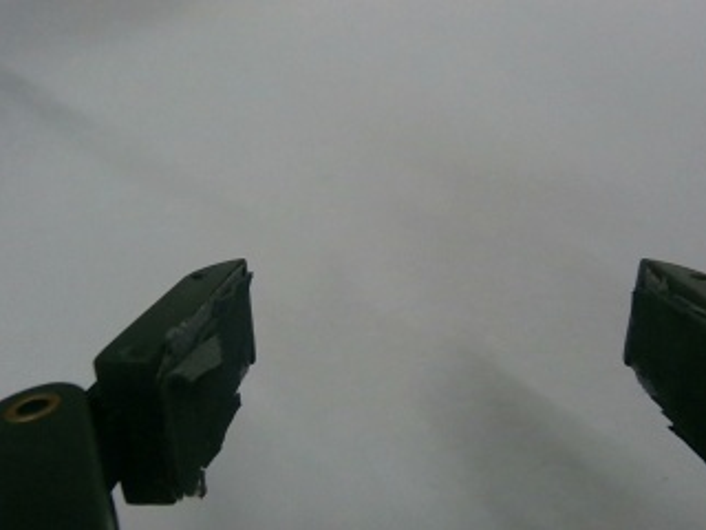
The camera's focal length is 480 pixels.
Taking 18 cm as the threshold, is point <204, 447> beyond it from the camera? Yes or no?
no

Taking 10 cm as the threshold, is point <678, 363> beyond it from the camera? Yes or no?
no

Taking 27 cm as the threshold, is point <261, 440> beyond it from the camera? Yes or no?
no

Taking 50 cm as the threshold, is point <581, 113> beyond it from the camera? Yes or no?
no

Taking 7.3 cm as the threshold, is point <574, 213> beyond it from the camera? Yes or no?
yes

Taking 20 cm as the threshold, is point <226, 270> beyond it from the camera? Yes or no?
no

